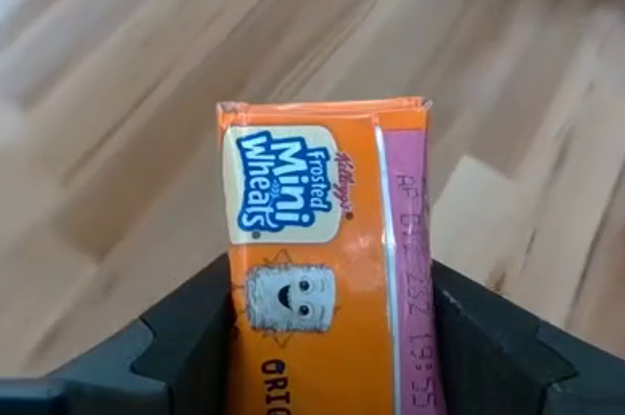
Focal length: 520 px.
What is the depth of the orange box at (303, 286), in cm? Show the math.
Physical size ≈ 3.3 cm
Endpoints: (233, 288), (431, 285)
Apparent size = √((431 − 233)² + (288 − 285)²) = 198 px
Distance = focal length × physical size ÷ apparent size = 520 × 3.3 ÷ 198 = 8.7 cm
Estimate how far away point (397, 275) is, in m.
0.09
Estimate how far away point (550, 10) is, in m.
0.37
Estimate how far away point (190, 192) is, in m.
0.29
